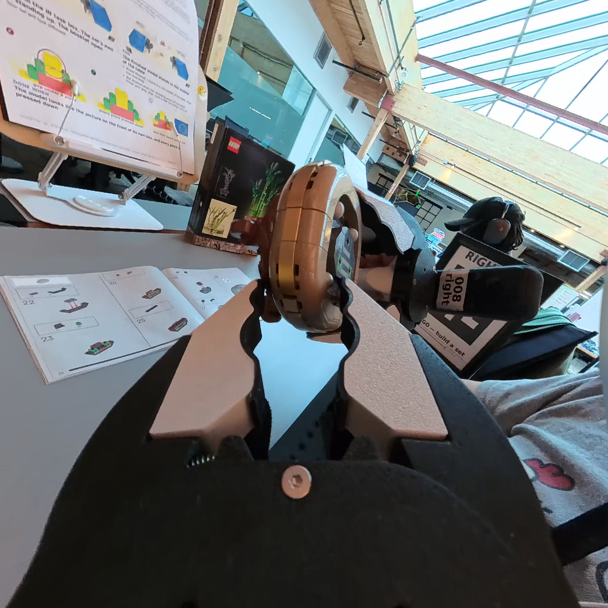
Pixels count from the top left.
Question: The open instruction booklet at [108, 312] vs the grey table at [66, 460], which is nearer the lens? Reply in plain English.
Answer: The grey table.

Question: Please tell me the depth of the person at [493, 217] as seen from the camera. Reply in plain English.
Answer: The depth is 45.6 inches.

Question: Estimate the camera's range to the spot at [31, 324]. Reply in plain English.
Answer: Approximately 11.0 inches.

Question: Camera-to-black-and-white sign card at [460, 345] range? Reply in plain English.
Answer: Roughly 25.9 inches from the viewpoint.

